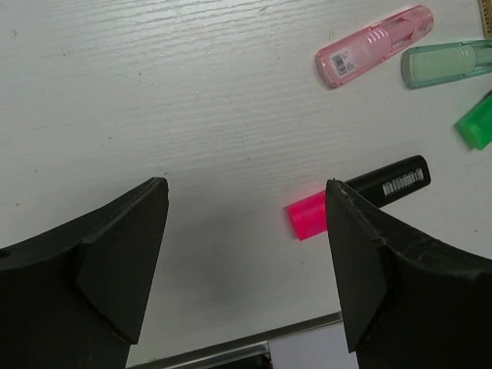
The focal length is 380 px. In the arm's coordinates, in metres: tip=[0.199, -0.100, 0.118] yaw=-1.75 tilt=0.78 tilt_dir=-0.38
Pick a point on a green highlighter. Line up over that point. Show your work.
Green highlighter: pixel (429, 65)
Spot straight below the gripper: (219, 150)
Error right in the image ≈ 0.141 m
Error up in the image ≈ 0.056 m
Image right, in the arm's axes = (cos(yaw), sin(yaw)) = (cos(-1.75), sin(-1.75)) = (-0.178, -0.984)
Image up, in the arm's axes = (-sin(yaw), cos(yaw)) = (0.984, -0.178)
Move = error right × image right + error up × image up = 0.141 × (-0.178, -0.984) + 0.056 × (0.984, -0.178) = (0.030, -0.149) m
New position = tip + move = (0.199, -0.100) + (0.030, -0.149) = (0.229, -0.249) m
Length of the move = √(0.030² + (-0.149)²) = 0.152 m
Lined up already (within 0.02 m)? 0.152 ≥ 0.02, so no
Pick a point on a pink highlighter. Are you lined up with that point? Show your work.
Pink highlighter: pixel (355, 54)
Spot straight below the gripper: (219, 150)
Error right in the image ≈ 0.087 m
Error up in the image ≈ 0.063 m
Image right, in the arm's axes = (cos(yaw), sin(yaw)) = (cos(-1.75), sin(-1.75)) = (-0.178, -0.984)
Image up, in the arm's axes = (-sin(yaw), cos(yaw)) = (0.984, -0.178)
Move = error right × image right + error up × image up = 0.087 × (-0.178, -0.984) + 0.063 × (0.984, -0.178) = (0.047, -0.097) m
New position = tip + move = (0.199, -0.100) + (0.047, -0.097) = (0.246, -0.197) m
Length of the move = √(0.047² + (-0.097)²) = 0.108 m
Lined up (within 0.02 m)? 0.108 ≥ 0.02, so no
